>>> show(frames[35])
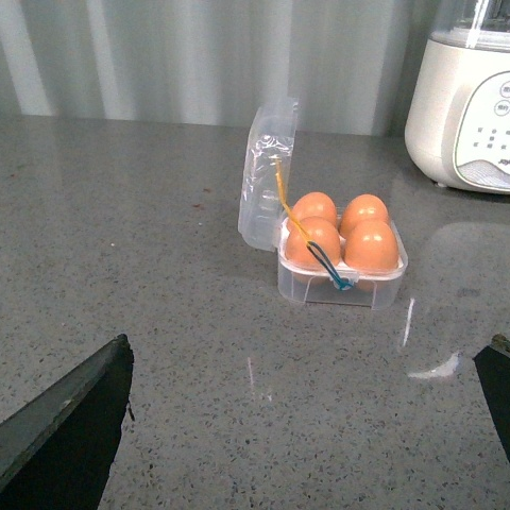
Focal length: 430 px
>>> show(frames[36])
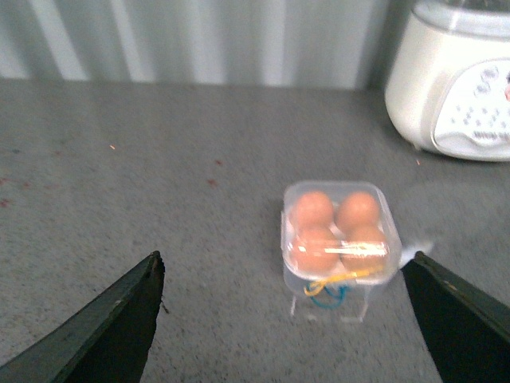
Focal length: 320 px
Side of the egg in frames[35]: right.
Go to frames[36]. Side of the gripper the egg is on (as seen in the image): right
